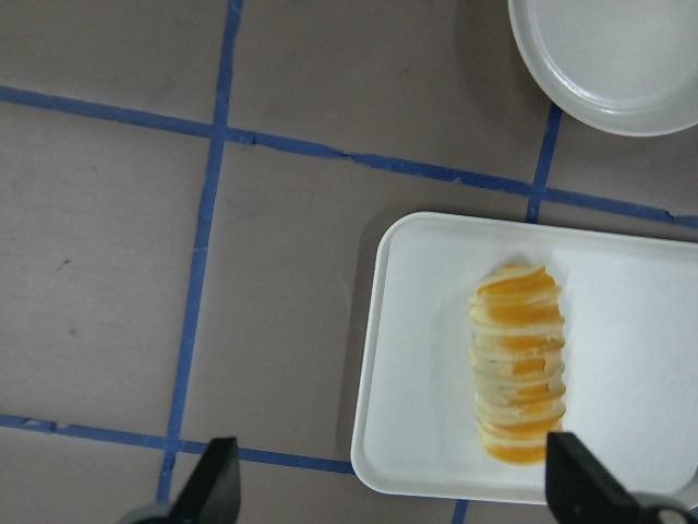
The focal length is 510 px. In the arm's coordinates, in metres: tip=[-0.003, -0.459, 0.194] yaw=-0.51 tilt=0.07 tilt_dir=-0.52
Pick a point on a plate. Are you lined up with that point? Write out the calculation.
Plate: at (628, 300)
Where the gripper would land: (348, 310)
Offset right in the image ≈ 0.216 m
Offset up in the image ≈ 0.001 m
Image right, in the arm's axes = (cos(yaw), sin(yaw)) = (cos(-0.51), sin(-0.51)) = (0.873, -0.488)
Image up, in the arm's axes = (-sin(yaw), cos(yaw)) = (0.488, 0.873)
Move = offset right × image right + offset up × image up = 0.216 × (0.873, -0.488) + 0.001 × (0.488, 0.873) = (0.189, -0.105) m
Goal = tip + move = (-0.003, -0.459) + (0.189, -0.105) = (0.186, -0.564) m
Length of the move = √(0.189² + (-0.105)²) = 0.216 m
Lined up (within 0.02 m)? 0.216 ≥ 0.02, so no
